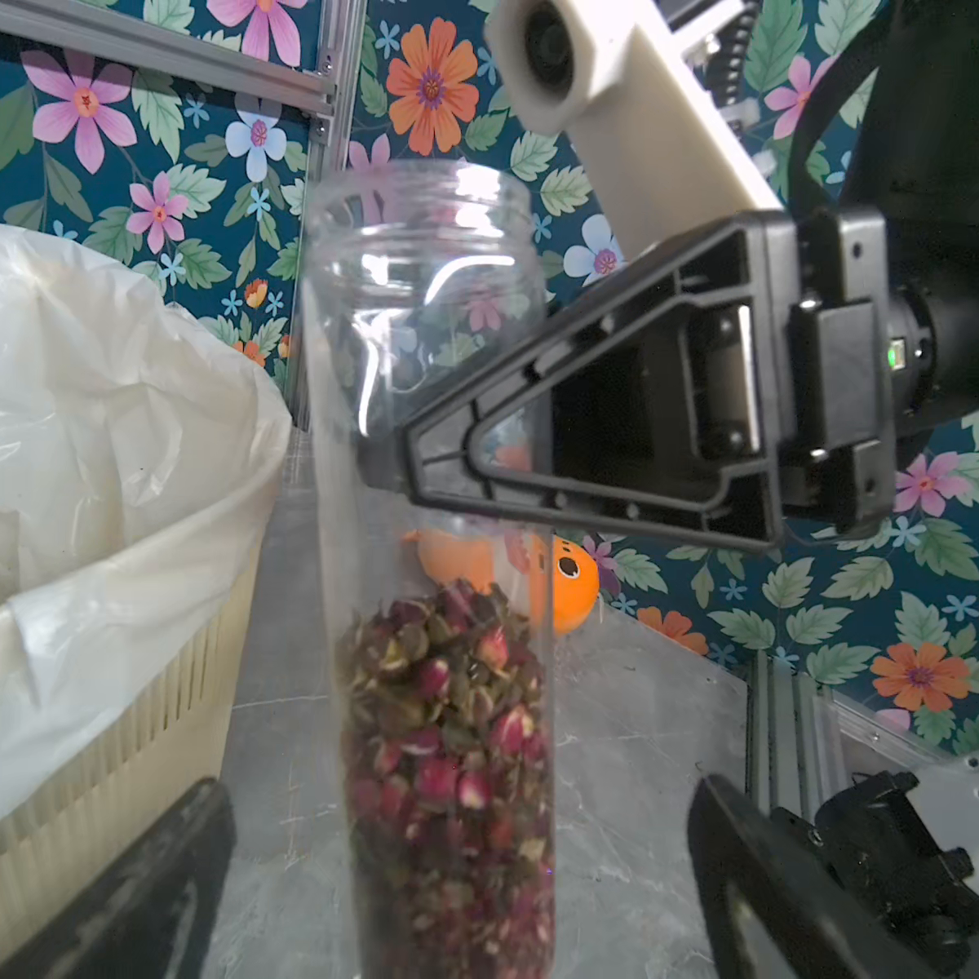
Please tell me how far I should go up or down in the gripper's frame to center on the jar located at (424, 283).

In the tool frame, the vertical correction needed to align with the jar located at (424, 283) is 7.5 cm up.

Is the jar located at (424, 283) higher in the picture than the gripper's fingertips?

Yes.

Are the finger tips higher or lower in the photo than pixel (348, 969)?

In the photo, the finger tips appear higher than pixel (348, 969).

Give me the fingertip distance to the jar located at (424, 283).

The jar located at (424, 283) is located 8.8 cm from the end effector's fingertips.

